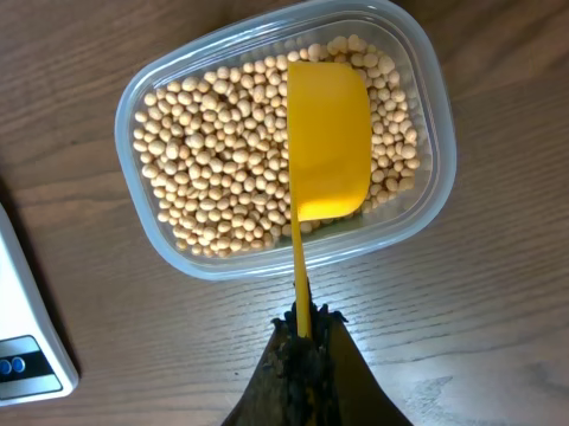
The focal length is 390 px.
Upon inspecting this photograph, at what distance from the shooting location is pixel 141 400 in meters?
0.321

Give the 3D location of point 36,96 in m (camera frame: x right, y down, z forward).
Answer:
(-0.180, -0.085, 0.283)

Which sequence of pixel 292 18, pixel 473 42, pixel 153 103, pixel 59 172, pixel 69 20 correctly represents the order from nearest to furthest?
pixel 292 18 < pixel 153 103 < pixel 473 42 < pixel 69 20 < pixel 59 172

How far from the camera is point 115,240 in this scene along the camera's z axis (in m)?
0.294

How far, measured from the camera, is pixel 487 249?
240 mm

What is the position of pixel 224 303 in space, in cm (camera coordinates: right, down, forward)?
(-4.4, 6.7, 28.6)

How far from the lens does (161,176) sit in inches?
7.83

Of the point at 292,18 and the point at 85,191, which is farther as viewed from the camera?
the point at 85,191

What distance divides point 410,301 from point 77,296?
0.256 m

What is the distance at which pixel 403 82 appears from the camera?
0.188m

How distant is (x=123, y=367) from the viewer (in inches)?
12.48

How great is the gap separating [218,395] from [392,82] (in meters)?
0.261

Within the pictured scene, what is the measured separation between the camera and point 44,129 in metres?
0.287

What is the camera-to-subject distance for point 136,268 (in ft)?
0.968

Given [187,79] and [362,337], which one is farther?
[362,337]

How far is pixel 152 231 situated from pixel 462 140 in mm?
190

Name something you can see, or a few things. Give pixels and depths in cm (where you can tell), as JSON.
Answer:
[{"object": "yellow scoop", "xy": [327, 141]}, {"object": "beans", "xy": [218, 154], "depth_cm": 20.0}, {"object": "clear tub", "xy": [434, 130]}]

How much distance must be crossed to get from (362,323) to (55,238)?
243 mm
